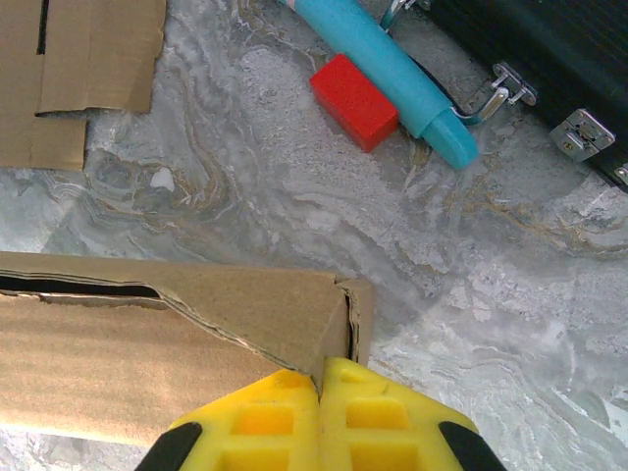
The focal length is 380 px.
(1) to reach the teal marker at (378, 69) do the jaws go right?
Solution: yes
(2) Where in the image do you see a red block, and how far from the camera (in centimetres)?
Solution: (353, 101), 25.5 centimeters
